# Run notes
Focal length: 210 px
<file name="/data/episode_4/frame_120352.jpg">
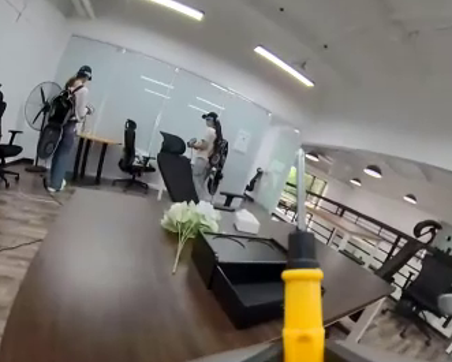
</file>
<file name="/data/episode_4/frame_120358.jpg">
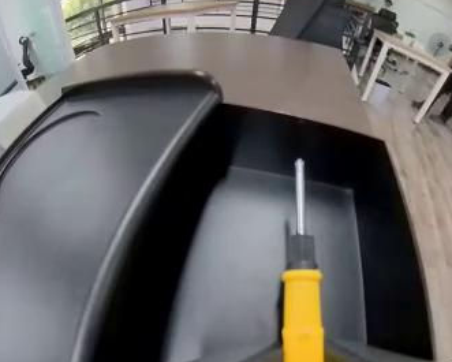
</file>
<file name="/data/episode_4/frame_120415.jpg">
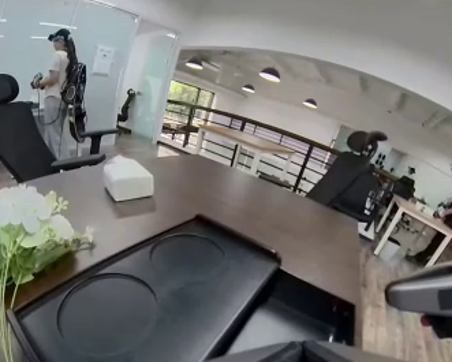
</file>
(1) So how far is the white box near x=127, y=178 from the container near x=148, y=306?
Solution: 0.36 m.
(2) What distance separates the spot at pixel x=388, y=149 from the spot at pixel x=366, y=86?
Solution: 1.45 m.
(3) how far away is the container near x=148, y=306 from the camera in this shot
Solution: 0.15 m.
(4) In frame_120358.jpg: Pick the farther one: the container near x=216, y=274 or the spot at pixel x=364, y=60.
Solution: The spot at pixel x=364, y=60.
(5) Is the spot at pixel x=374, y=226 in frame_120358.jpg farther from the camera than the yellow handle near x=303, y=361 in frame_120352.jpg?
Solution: Yes.
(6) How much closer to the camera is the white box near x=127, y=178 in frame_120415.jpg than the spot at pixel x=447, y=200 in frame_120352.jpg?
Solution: 2.32 m.
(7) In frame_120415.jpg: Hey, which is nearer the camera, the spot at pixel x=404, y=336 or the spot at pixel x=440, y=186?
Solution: The spot at pixel x=404, y=336.
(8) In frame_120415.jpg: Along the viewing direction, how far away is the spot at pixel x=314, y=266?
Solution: 0.35 m.
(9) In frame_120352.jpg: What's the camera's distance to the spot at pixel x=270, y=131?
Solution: 5.09 m.
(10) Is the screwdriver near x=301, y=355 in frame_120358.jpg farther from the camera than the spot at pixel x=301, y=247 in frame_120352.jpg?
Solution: No.
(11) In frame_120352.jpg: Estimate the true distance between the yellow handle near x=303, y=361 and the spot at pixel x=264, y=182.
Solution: 5.44 m.
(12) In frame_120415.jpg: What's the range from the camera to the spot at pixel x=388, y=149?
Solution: 3.69 m.
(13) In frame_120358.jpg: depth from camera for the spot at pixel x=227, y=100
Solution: 0.28 m.
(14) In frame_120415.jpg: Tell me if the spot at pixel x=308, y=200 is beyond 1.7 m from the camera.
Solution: No.
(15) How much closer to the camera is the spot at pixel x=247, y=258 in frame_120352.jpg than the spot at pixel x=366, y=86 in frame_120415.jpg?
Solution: 3.24 m.
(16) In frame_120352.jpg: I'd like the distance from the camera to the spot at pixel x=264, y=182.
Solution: 5.43 m.
